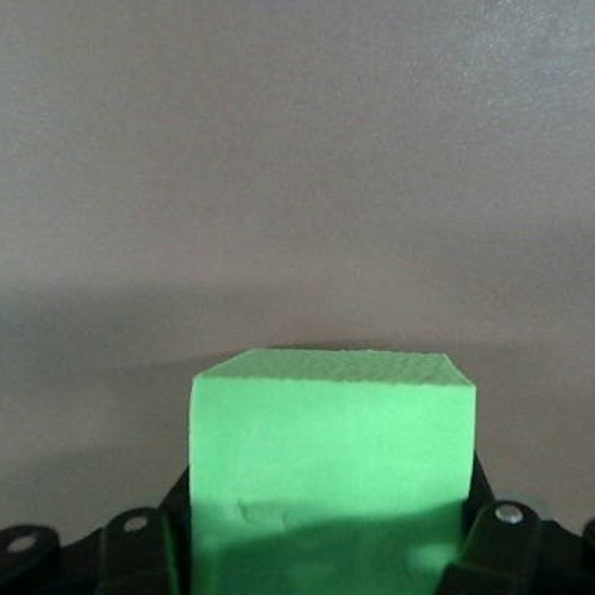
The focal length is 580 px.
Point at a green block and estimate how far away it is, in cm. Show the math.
Position in the image: (332, 455)
Edge pixels: (191, 475), (469, 475)
Size in pixels = 469 - 191 = 278 px
Actual size ≈ 5.5 cm
Distance = focal length * actual size / size in pixels = 580 * 5.5 / 278 = 11.5 cm
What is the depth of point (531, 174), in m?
0.181
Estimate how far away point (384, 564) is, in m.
0.113
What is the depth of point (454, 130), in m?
0.178
